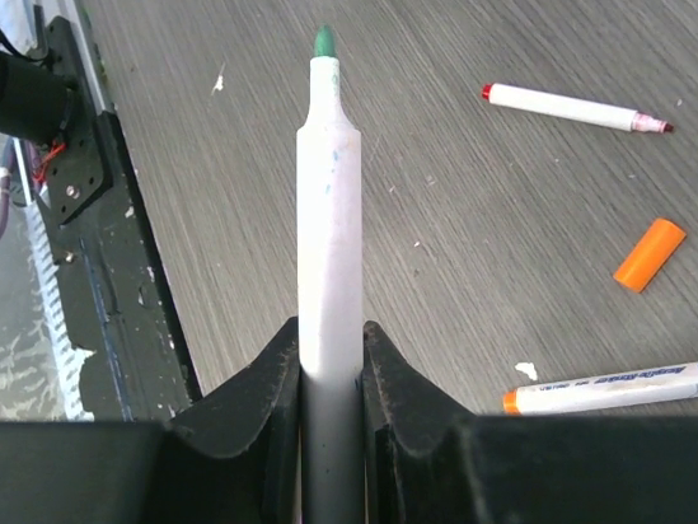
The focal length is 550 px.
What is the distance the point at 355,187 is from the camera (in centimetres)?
10.4

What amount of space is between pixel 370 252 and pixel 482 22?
0.133 meters

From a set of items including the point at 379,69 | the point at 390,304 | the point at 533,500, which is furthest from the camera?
the point at 379,69

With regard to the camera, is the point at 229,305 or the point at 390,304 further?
the point at 229,305

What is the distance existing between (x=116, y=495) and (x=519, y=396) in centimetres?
23.0

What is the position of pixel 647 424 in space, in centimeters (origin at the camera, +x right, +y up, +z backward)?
(1.8, -1.0, -3.4)

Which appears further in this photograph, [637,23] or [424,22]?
[424,22]

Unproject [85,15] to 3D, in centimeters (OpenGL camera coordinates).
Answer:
(-24.1, 22.5, -49.6)

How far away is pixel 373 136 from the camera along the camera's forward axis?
12.21 inches

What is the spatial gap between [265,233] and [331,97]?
242 millimetres

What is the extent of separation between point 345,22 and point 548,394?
0.241m

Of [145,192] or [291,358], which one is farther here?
[145,192]

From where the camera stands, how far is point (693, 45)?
0.761 ft

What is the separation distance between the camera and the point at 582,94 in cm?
25.3

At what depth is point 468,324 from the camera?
0.872ft

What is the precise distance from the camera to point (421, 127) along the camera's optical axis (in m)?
0.295

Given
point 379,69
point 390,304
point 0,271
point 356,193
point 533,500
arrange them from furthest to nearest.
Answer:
point 0,271
point 379,69
point 390,304
point 356,193
point 533,500

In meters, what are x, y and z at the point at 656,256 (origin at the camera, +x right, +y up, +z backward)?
(0.124, 0.002, -0.221)

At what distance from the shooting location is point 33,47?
0.515 metres

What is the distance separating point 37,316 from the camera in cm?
45.7

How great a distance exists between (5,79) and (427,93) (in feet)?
1.084

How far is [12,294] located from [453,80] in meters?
0.423

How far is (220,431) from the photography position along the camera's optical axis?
0.075 m
